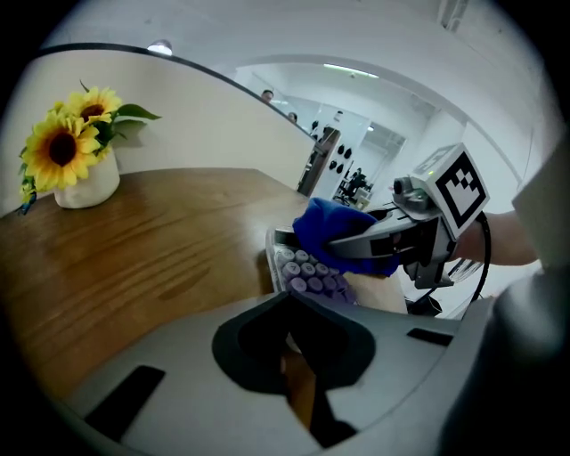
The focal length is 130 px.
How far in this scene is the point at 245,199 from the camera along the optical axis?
290 millimetres

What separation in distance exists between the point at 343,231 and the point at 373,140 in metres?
3.95

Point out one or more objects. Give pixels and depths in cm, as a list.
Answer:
- keys (307, 272): 14.1 cm

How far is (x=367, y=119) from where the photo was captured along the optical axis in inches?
89.21

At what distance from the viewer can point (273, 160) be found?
62.5 centimetres

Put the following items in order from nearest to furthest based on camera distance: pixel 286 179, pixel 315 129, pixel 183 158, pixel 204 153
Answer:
pixel 183 158 < pixel 204 153 < pixel 286 179 < pixel 315 129

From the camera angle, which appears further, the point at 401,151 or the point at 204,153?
the point at 401,151

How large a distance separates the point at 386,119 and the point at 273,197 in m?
3.59

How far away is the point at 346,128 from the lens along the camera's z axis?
2.58 m

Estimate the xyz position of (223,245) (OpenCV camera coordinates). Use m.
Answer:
(-0.083, 0.026, 0.165)

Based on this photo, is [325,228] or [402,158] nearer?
[325,228]

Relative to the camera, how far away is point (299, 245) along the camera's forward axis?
0.594 ft

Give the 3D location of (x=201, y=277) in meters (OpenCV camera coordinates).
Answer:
(-0.087, 0.053, 0.120)

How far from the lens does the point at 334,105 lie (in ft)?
8.06

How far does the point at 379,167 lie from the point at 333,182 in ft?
4.80

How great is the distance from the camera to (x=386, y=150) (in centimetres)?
269.8

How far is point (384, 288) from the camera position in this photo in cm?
21.7

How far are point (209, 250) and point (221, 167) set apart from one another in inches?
14.16
